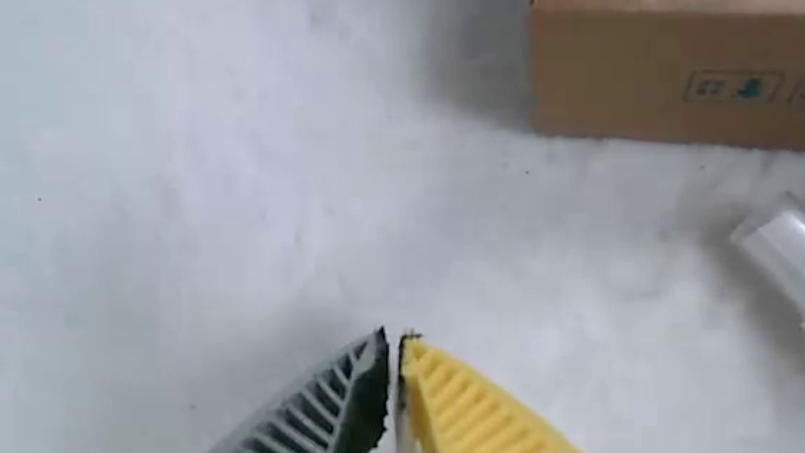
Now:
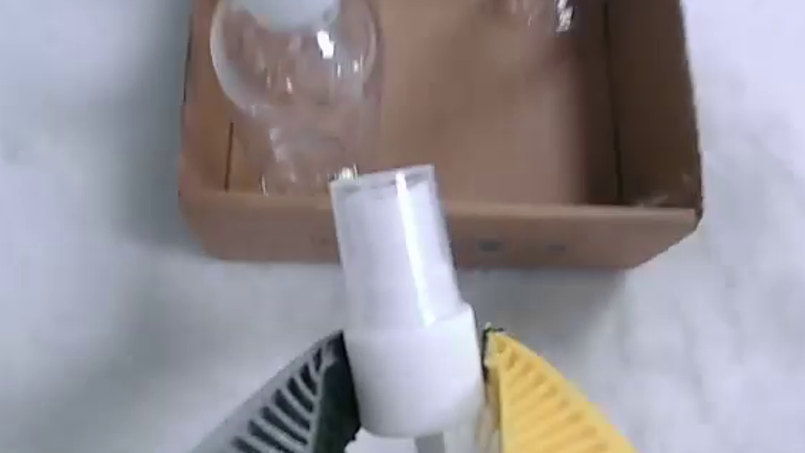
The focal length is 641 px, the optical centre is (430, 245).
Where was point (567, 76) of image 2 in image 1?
out of view
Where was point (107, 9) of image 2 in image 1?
out of view
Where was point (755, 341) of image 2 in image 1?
out of view
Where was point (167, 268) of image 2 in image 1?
[478, 148]
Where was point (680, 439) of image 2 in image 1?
out of view
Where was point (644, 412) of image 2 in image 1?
out of view
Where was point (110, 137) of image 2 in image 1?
[421, 3]
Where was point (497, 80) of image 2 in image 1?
out of view
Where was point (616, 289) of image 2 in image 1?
out of view
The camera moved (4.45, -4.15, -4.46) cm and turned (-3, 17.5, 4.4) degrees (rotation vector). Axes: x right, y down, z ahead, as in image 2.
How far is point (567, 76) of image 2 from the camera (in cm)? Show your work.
In image 1: out of view, so can't triangulate
Depth ≈ 23.8 cm
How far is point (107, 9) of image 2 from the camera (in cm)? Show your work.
In image 1: out of view, so can't triangulate
Depth ≈ 23.1 cm
